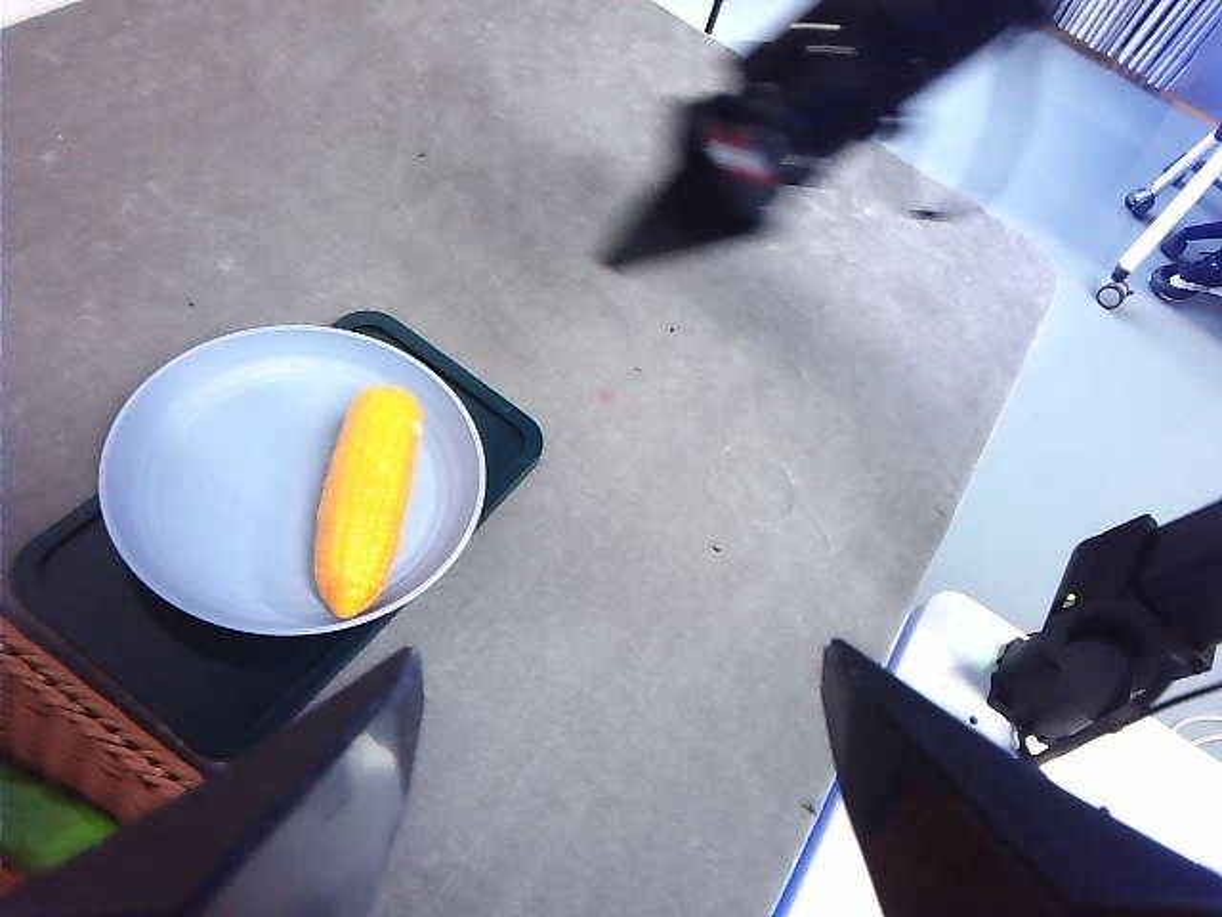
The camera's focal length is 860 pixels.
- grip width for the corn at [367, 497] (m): 0.05
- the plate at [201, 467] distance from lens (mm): 504
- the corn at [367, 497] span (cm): 14
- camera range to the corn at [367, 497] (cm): 48
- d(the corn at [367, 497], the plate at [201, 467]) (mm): 106
